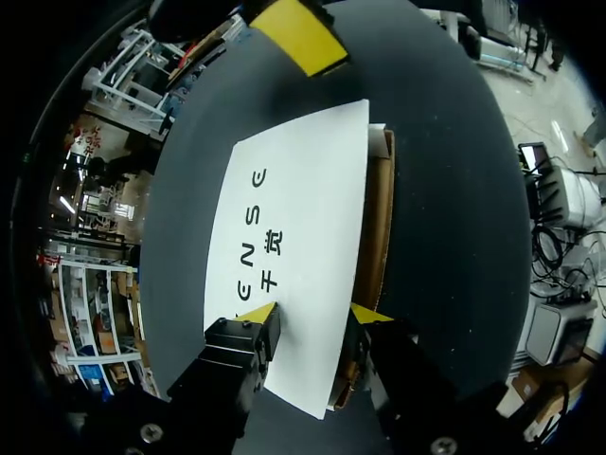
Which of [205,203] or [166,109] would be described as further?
[166,109]

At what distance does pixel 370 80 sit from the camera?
16.8cm

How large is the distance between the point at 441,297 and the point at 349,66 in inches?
10.63

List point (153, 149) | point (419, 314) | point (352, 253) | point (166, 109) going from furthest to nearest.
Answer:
point (166, 109), point (153, 149), point (419, 314), point (352, 253)

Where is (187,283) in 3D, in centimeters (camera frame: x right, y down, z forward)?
(-19.2, 7.6, 25.8)

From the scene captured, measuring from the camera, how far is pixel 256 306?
130 mm

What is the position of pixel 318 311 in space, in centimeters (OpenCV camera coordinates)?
(0.4, 4.2, 10.4)

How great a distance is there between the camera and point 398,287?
0.135 m

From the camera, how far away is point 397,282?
0.136m

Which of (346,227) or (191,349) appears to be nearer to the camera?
(346,227)

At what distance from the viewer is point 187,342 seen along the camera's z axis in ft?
0.822

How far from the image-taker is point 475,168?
0.116 m

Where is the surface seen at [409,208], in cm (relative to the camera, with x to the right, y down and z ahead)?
(7.5, -2.0, 13.9)

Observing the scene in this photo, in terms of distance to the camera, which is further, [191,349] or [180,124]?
[180,124]

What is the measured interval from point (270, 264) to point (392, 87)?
0.688 feet

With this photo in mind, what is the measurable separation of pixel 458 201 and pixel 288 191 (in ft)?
0.420

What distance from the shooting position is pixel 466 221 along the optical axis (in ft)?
0.385

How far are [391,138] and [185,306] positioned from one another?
1.141 ft

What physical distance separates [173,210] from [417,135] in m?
0.392

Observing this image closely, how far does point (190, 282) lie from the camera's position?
9.98 inches

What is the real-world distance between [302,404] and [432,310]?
11.5 centimetres

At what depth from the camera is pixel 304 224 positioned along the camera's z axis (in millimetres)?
117

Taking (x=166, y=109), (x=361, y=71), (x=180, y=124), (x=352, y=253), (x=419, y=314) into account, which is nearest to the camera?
(x=352, y=253)
